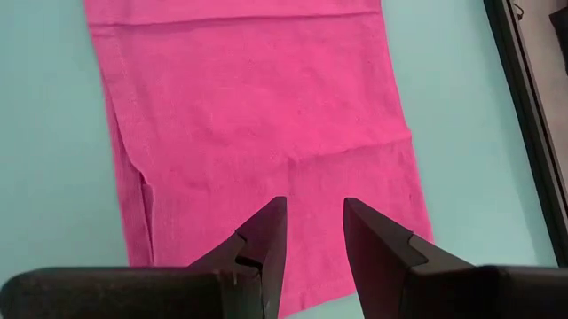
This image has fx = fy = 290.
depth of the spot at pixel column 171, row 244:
194 mm
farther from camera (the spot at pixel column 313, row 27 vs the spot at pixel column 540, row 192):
the spot at pixel column 540, row 192
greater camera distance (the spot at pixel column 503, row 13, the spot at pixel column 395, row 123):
the spot at pixel column 503, row 13
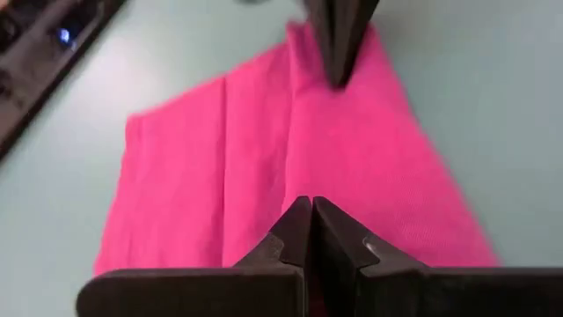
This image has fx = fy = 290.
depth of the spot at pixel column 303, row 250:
66 mm
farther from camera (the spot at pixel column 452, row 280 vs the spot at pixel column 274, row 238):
the spot at pixel column 274, row 238
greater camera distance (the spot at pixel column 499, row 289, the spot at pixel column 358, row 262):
the spot at pixel column 358, row 262
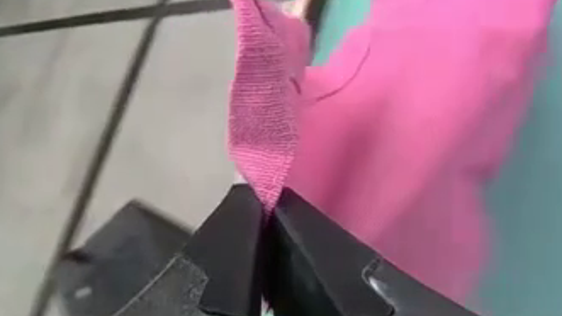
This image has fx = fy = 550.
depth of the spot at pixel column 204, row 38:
1983 mm
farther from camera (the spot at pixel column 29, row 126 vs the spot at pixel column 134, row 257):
the spot at pixel column 29, row 126
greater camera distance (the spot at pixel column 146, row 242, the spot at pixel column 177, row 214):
the spot at pixel column 177, row 214
